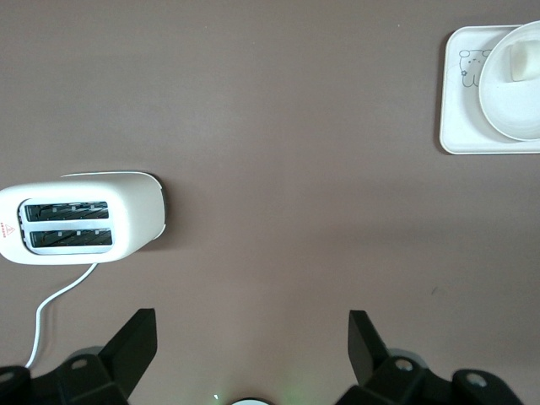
<question>Say whether the spot at pixel 17,186 sits closer to the lens than the plate at pixel 507,113 does.
A. No B. Yes</question>
<answer>B</answer>
<question>Could you estimate how far the bun at pixel 523,59 is from the camera?
A. 35.5 centimeters B. 57.1 centimeters C. 22.1 centimeters D. 91.7 centimeters</question>
<answer>B</answer>
<question>Checking: how far is the bun at pixel 523,59 from the plate at pixel 507,113?
A. 13.8 centimeters B. 31.8 centimeters C. 9.1 centimeters D. 21.0 centimeters</question>
<answer>C</answer>
<question>Which is more close to camera, the tray at pixel 456,126 or the spot at pixel 447,367?
A. the tray at pixel 456,126 B. the spot at pixel 447,367</question>
<answer>A</answer>
<question>What's the range from the camera to the spot at pixel 92,187?
A. 48.9 centimeters B. 24.9 centimeters</question>
<answer>A</answer>
